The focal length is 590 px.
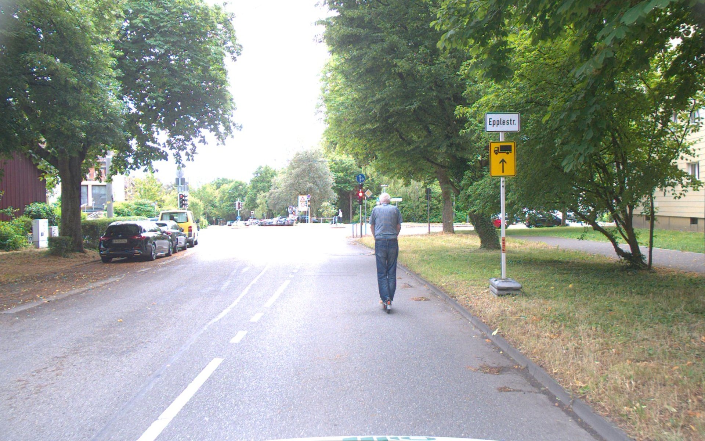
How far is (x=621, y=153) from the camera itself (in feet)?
44.4

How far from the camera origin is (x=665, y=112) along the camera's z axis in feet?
36.3

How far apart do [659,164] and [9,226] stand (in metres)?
27.2

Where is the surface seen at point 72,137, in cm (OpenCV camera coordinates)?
(-710, -187, 1472)

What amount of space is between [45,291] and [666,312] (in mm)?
11842

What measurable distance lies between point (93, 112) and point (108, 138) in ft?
8.24

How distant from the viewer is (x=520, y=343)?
6.78m

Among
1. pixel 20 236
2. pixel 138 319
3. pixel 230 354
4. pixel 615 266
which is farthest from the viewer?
pixel 20 236

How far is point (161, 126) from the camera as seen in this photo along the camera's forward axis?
76.1 feet

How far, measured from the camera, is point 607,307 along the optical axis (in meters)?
8.10

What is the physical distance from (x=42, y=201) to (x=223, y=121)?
47.8 ft

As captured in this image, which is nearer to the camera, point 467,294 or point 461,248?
point 467,294

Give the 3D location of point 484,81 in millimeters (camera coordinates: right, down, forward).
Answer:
(2008, -2048, 9439)

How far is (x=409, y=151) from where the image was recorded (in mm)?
20840

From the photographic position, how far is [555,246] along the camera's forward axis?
2180 cm

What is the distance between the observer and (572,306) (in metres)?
8.36

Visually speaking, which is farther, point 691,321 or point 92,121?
point 92,121

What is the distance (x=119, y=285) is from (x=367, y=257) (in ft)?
36.9

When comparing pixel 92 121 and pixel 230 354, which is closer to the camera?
pixel 230 354

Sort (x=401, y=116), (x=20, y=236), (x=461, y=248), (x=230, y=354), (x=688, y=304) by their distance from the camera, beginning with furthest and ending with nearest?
(x=20, y=236), (x=461, y=248), (x=401, y=116), (x=688, y=304), (x=230, y=354)

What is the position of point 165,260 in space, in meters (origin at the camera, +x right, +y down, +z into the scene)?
(-7.19, 1.55, 22.04)

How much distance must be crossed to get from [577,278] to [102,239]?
1622 centimetres

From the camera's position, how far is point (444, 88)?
17.9m
